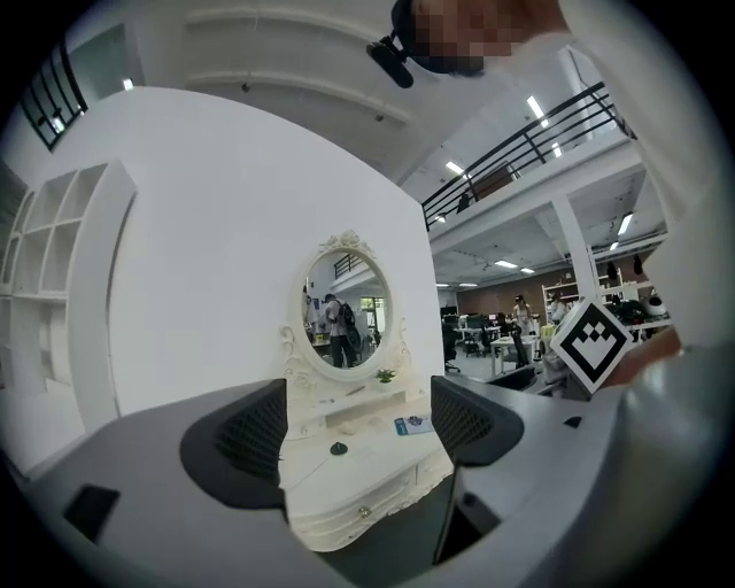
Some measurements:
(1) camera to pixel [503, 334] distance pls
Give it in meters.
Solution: Its depth is about 4.521 m.
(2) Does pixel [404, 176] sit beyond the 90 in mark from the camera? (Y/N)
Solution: Y
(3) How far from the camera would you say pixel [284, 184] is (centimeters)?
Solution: Depth: 76.8 cm.
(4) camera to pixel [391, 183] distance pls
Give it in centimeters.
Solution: About 117.6 cm.
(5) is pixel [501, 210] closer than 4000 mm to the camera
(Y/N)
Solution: Y
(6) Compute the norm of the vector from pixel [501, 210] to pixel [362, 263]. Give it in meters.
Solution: Roughly 2.678 m in a straight line.
